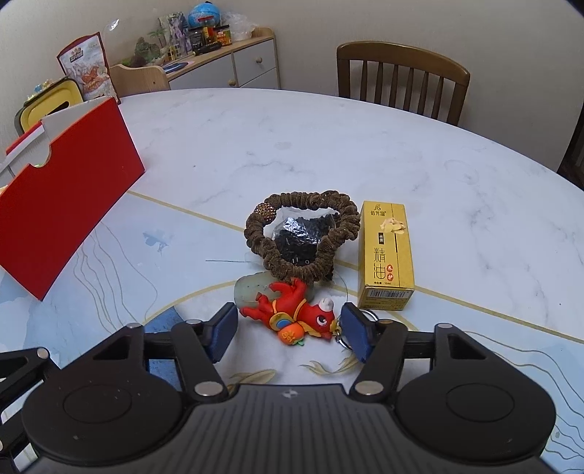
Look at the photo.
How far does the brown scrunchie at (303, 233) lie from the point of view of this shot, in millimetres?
176 millimetres
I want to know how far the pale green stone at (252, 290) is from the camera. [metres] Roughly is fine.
0.17 metres
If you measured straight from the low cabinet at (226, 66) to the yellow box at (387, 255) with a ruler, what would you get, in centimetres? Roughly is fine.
83 centimetres
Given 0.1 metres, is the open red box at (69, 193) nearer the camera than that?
nope
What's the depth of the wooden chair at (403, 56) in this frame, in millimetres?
667 millimetres
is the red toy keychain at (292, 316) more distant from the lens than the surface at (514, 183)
nope
